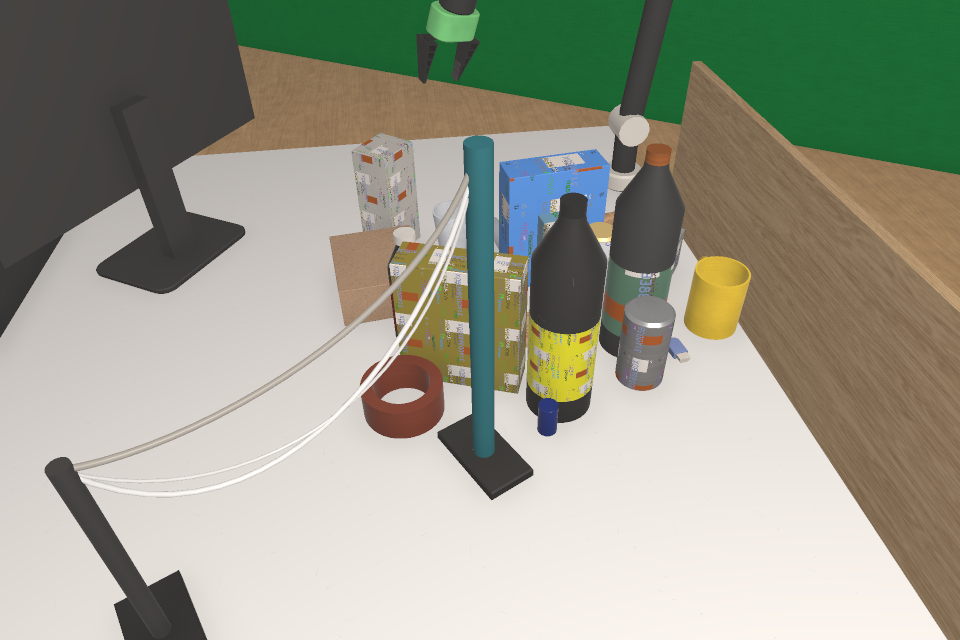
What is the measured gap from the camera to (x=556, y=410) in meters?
0.873

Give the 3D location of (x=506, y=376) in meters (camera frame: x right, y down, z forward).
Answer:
(0.036, 0.077, 0.942)

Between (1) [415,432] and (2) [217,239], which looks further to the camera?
(2) [217,239]

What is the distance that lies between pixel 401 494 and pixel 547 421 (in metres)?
0.203

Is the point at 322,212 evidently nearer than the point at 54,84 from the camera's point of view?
No

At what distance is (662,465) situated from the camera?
0.861 meters

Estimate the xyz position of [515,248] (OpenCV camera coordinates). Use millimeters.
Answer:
(56, -113, 1093)

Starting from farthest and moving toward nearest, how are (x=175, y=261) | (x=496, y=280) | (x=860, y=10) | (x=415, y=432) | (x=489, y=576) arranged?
(x=860, y=10) → (x=175, y=261) → (x=415, y=432) → (x=496, y=280) → (x=489, y=576)

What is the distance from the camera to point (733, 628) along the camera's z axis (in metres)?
0.701

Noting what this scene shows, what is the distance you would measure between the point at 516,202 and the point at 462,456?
39.8cm

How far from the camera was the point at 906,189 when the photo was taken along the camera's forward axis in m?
2.773

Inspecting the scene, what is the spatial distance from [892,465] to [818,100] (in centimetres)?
238.4

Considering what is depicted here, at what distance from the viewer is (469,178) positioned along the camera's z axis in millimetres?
614

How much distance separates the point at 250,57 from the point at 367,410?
380.3cm

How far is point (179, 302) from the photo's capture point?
1.131m

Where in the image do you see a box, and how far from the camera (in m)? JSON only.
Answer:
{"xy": [386, 183], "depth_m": 1.127}

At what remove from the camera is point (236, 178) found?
145.7cm

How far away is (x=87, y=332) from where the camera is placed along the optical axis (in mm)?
1076
